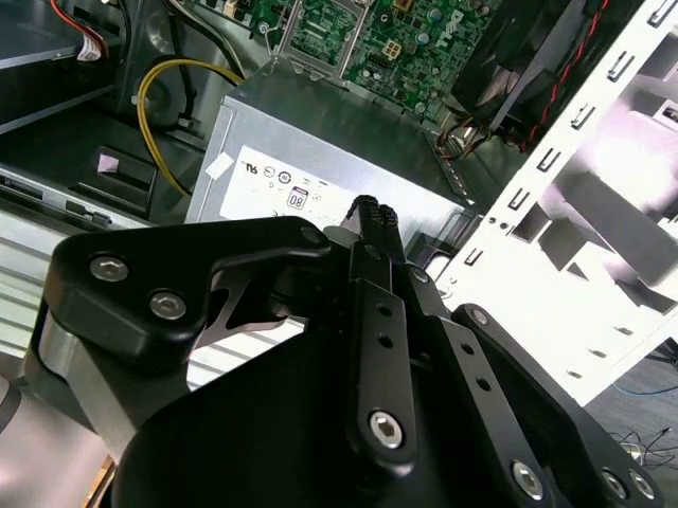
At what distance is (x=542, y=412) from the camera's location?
0.093m

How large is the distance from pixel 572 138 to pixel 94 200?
23.6cm

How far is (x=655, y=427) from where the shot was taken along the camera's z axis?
6.131 ft

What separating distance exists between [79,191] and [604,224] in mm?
360

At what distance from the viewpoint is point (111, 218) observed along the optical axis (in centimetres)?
22.1

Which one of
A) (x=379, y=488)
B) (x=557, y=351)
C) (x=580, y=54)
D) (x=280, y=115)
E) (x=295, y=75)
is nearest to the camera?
(x=379, y=488)

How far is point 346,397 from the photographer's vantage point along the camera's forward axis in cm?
6.7

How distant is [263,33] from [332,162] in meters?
0.161

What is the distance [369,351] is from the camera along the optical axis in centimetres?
7.8

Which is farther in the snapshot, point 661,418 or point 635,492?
point 661,418

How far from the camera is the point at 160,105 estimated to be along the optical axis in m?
0.348

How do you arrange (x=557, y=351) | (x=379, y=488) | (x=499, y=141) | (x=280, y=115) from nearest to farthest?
1. (x=379, y=488)
2. (x=280, y=115)
3. (x=499, y=141)
4. (x=557, y=351)

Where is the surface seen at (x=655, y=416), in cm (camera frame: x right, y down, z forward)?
(140.3, 73.0, 183.3)

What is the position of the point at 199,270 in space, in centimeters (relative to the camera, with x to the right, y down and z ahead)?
(-2.8, 0.4, 8.4)

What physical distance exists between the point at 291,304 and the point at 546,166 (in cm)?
14.5

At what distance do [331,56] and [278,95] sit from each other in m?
0.106

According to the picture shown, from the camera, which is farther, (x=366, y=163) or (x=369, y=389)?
(x=366, y=163)

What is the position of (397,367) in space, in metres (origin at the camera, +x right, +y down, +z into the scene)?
(0.011, 0.022, 0.077)

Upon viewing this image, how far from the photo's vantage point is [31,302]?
478mm

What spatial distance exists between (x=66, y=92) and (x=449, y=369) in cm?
30.4

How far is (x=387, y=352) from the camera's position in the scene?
80mm

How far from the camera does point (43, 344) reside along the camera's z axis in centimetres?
7.9
